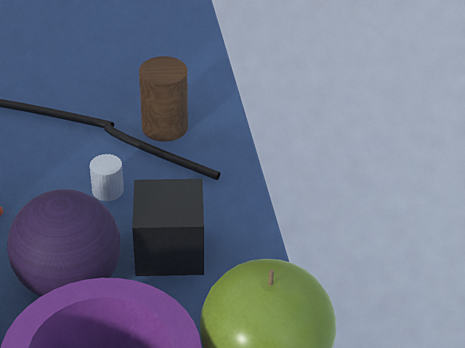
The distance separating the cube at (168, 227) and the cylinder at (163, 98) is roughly 13.0 cm.
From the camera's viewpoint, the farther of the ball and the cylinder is the cylinder.
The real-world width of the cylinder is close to 3.3 cm.
